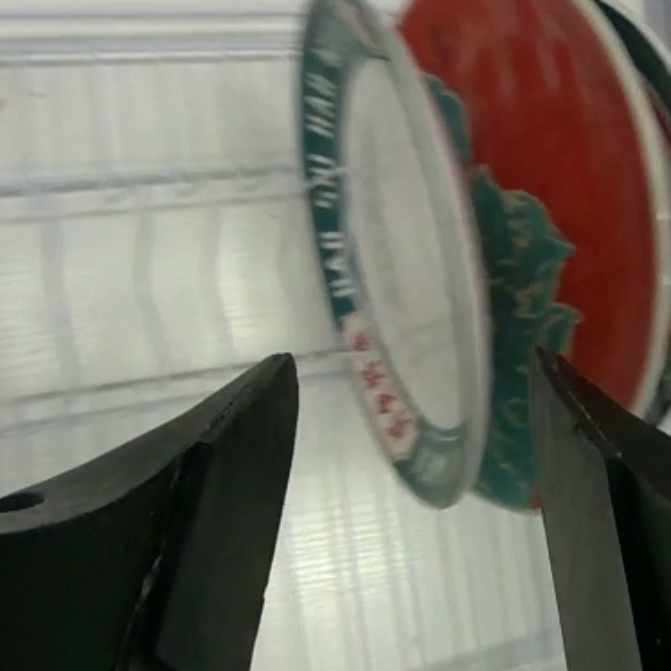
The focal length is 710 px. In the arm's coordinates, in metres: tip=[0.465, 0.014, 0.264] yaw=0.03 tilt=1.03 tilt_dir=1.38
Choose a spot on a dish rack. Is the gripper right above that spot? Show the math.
Dish rack: at (76, 187)
Spot straight below the gripper: (276, 363)
Error right in the picture ≈ -0.098 m
Error up in the picture ≈ 0.086 m
Picture right, in the arm's axes = (cos(yaw), sin(yaw)) = (cos(0.03), sin(0.03)) = (1.000, 0.030)
Picture up, in the arm's axes = (-sin(yaw), cos(yaw)) = (-0.030, 1.000)
Move = error right × picture right + error up × picture up = -0.098 × (1.000, 0.030) + 0.086 × (-0.030, 1.000) = (-0.101, 0.083) m
New position = tip + move = (0.465, 0.014) + (-0.101, 0.083) = (0.364, 0.097) m
Length of the move = √((-0.101)² + 0.083²) = 0.131 m
Lined up (within 0.02 m)? 0.131 ≥ 0.02, so no
